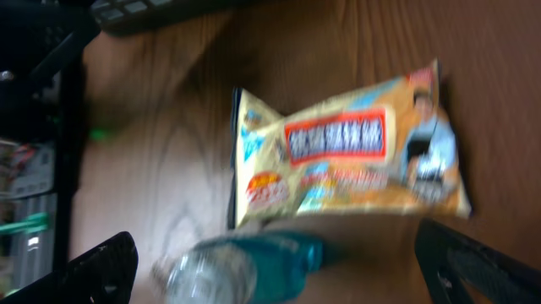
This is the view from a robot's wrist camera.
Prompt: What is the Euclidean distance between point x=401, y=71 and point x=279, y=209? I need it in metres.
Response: 0.193

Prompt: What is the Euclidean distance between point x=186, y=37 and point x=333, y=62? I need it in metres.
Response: 0.207

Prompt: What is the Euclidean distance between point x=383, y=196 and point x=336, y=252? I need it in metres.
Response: 0.070

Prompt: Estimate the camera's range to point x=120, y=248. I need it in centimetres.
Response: 8.5

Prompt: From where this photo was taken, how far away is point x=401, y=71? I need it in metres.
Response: 0.287

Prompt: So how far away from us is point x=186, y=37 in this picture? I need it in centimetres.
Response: 37.7

